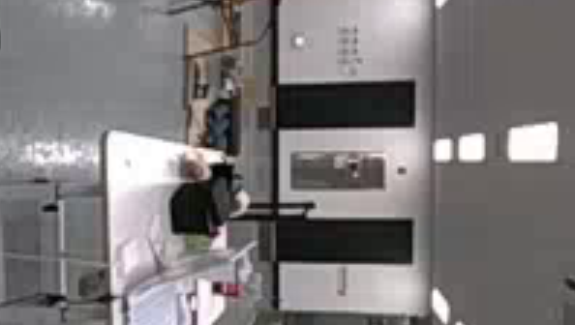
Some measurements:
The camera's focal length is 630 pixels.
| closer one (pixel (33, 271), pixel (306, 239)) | pixel (33, 271) |
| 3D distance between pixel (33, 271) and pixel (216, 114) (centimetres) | 327 |
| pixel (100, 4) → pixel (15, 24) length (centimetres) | 89 |
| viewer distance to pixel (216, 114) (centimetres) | 545 |
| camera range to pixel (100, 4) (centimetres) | 318 |
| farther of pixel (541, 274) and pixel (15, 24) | pixel (541, 274) |
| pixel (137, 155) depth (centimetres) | 139 |
